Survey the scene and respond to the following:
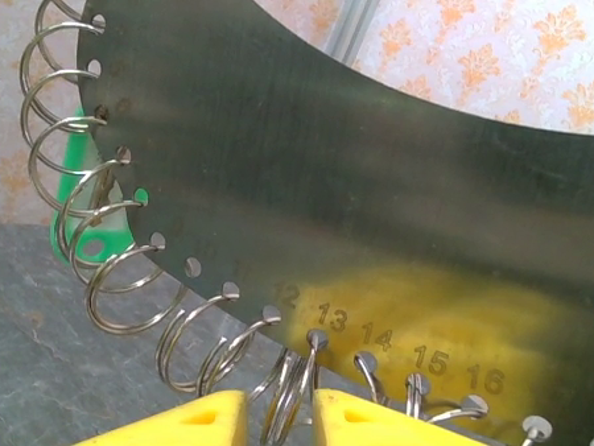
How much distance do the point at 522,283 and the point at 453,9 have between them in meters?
0.69

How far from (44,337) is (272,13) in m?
0.51

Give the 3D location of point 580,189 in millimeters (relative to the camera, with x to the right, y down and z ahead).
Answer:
(41, -5, 76)

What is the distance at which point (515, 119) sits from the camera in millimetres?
608

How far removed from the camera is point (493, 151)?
0.263 feet

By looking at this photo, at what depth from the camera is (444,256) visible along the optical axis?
0.279ft

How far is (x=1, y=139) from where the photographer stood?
0.57 metres

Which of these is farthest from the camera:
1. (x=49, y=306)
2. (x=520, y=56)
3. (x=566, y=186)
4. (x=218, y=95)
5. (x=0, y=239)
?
(x=520, y=56)

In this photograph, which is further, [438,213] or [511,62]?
[511,62]

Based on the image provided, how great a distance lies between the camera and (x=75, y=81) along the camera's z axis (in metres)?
0.11

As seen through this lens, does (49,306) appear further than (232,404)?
Yes

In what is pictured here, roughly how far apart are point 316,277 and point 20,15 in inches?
22.27

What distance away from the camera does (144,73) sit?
10.2cm

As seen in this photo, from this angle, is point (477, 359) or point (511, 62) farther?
point (511, 62)

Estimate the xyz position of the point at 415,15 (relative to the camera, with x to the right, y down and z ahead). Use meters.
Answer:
(0.165, -0.291, 0.724)

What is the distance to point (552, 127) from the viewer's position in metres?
0.58

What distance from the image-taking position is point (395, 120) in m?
0.09

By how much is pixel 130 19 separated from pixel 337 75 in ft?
0.15

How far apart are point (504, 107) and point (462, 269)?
0.60 m

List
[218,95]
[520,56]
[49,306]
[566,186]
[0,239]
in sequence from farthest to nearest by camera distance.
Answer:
1. [520,56]
2. [0,239]
3. [49,306]
4. [218,95]
5. [566,186]

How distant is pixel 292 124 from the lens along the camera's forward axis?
0.09 m

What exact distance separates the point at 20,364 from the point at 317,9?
0.60 meters

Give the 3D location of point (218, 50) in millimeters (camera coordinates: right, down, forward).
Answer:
(-15, -32, 96)
